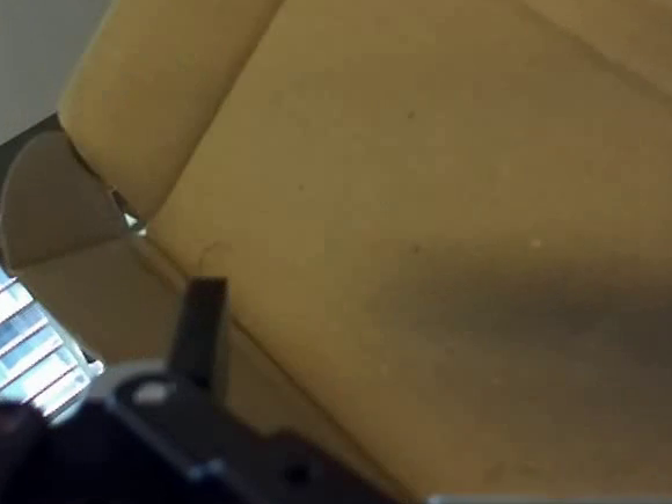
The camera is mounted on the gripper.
[request] How much farther into the scene does the spot at pixel (x=284, y=167) lie than the spot at pixel (x=119, y=503)? (Unit: inches) A rough figure will do.
[reply] Around 4 inches
